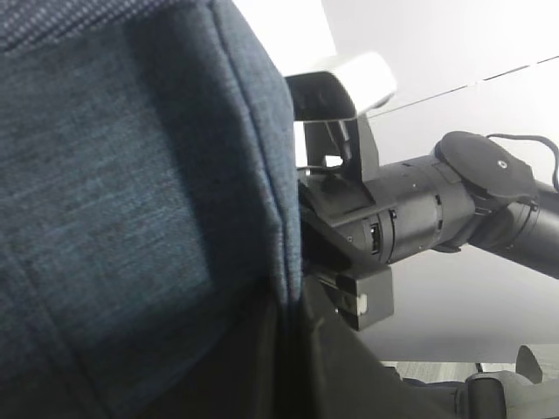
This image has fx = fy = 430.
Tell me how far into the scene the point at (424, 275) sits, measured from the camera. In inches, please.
37.3 in.
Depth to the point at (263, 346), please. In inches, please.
3.2 in.
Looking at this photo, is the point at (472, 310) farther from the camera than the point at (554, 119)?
Yes.
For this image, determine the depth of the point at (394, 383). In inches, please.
2.8 in.
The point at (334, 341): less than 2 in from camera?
No.
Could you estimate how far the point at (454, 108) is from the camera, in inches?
32.4 in.
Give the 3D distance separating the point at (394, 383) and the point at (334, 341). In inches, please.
0.6 in.
